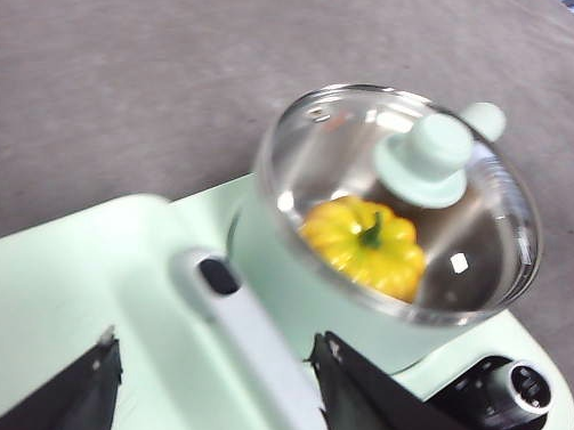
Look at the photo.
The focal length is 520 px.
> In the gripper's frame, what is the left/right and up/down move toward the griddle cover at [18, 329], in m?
You'd move 0.100 meters left and 0.066 meters down.
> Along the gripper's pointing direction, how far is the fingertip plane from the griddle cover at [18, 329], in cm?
Close to 11.7 centimeters.
